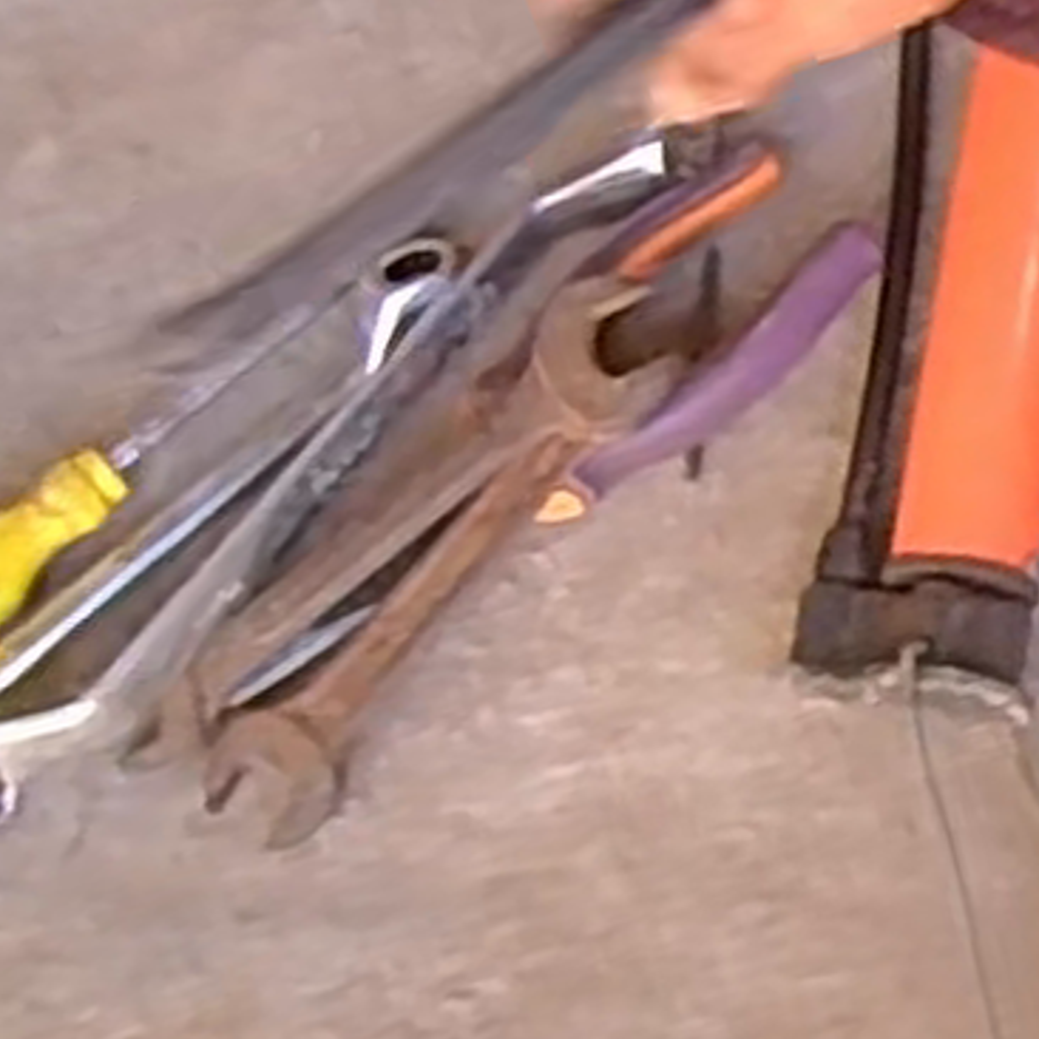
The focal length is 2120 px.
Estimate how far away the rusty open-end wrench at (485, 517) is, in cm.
48.9
